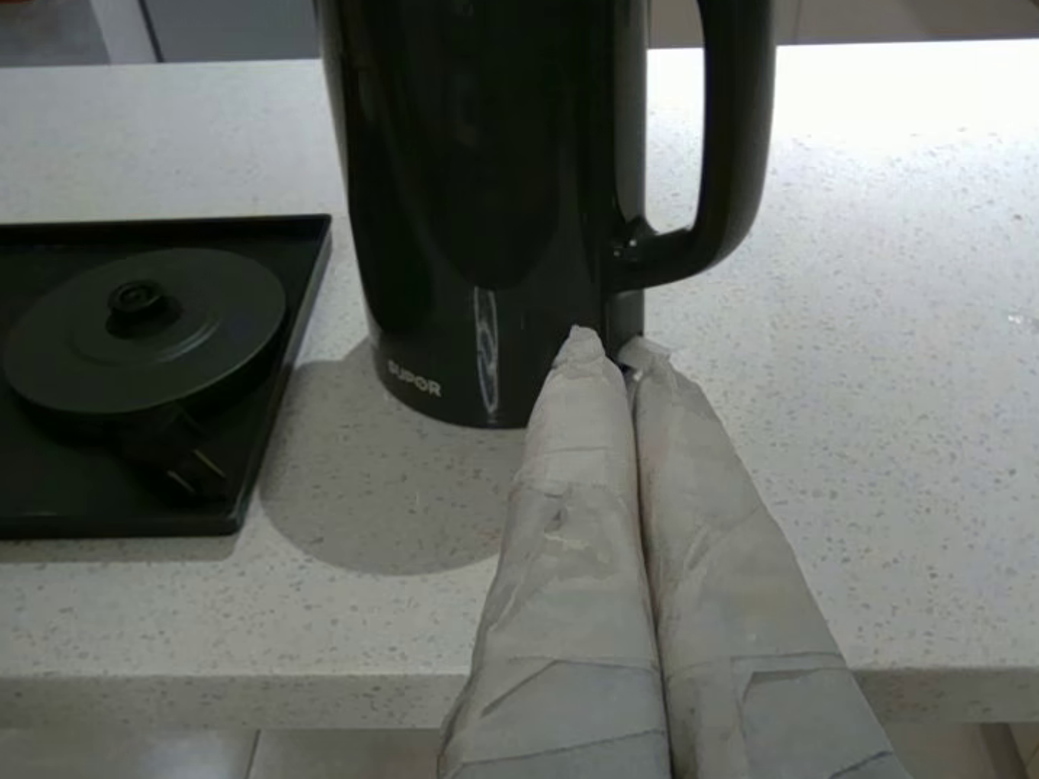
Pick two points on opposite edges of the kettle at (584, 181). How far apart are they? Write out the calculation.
Actual size ≈ 16.3 cm
Opposite edges: (346, 181), (761, 181)
Apparent size = 761 − 346 = 415 px
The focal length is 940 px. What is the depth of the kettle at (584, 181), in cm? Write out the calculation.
Distance from the camera = focal length × actual size / apparent size = 940 × 16.3 / 415 = 36.9 cm
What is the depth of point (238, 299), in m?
0.47
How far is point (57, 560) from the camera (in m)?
0.38
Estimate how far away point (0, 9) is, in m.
3.46
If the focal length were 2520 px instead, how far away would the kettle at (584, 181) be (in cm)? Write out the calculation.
Distance from the camera = focal length × actual size / apparent size = 2520 × 16.3 / 415 = 99.0 cm
